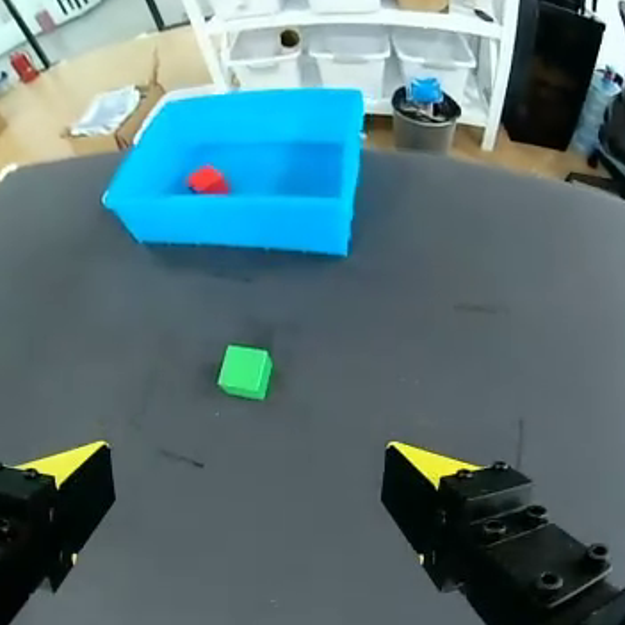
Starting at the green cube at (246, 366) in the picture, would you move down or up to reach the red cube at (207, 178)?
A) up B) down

A)

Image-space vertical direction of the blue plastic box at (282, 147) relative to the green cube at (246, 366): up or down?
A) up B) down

A)

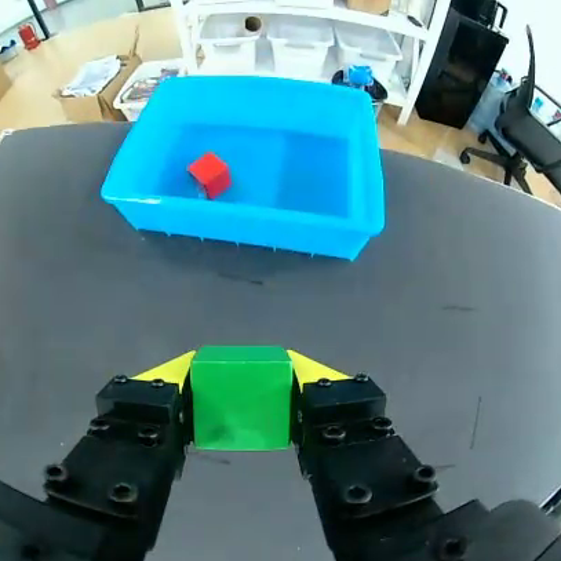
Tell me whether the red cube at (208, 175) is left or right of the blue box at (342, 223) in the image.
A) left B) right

A)

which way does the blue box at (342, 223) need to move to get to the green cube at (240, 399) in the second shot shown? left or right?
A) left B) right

A)

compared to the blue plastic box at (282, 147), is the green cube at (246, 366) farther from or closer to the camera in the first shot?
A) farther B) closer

B)

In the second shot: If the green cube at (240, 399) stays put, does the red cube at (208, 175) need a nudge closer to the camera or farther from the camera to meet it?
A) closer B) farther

A)

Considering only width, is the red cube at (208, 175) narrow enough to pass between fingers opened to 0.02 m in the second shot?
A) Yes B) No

B)

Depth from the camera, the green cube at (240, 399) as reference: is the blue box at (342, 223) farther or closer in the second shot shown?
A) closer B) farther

B)

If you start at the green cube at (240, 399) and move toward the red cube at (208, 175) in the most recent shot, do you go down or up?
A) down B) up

B)

